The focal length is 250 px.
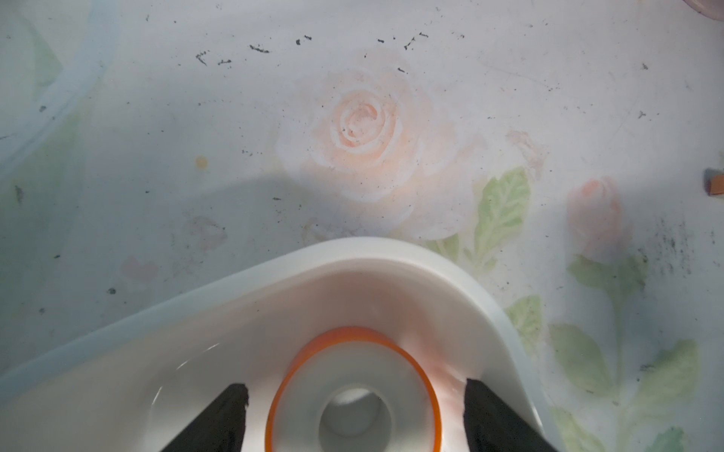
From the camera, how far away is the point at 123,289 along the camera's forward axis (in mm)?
121

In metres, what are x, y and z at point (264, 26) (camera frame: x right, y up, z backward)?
(-0.048, 0.110, -0.138)

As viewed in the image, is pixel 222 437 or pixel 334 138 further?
pixel 334 138

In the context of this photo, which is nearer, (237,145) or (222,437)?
(222,437)

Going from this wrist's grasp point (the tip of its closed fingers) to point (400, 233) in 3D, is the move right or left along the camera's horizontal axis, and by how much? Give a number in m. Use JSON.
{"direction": "right", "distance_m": 0.025}

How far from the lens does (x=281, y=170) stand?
0.133m

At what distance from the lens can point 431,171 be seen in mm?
141

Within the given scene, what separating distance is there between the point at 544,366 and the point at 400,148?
0.138 m

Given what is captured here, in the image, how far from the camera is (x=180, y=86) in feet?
0.429

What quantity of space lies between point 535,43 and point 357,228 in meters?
0.155

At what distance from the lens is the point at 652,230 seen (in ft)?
0.504

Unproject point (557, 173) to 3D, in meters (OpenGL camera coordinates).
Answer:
(0.120, 0.038, -0.150)

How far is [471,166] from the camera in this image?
0.144 m

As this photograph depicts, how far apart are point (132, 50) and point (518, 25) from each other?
21.7cm

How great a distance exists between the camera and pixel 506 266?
142 millimetres

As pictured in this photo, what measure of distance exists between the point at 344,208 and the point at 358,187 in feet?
0.044

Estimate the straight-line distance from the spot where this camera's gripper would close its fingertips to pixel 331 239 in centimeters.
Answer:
6.5

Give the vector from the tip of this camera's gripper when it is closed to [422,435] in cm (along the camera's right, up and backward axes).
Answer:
(2.6, -1.9, -0.1)

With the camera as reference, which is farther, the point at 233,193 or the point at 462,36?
the point at 462,36

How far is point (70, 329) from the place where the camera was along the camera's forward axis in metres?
0.117

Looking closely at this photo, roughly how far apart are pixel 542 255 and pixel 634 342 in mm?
72

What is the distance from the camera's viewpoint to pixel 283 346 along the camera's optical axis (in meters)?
0.124

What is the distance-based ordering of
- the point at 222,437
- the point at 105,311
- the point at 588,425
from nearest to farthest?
the point at 222,437, the point at 105,311, the point at 588,425

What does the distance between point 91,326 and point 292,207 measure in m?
0.106

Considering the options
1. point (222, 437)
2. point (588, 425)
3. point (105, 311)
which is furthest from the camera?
point (588, 425)

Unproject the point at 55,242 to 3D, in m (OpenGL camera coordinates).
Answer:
(-0.140, 0.000, -0.119)

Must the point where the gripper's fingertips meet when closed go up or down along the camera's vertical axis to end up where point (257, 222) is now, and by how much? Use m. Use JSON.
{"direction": "up", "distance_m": 0.060}
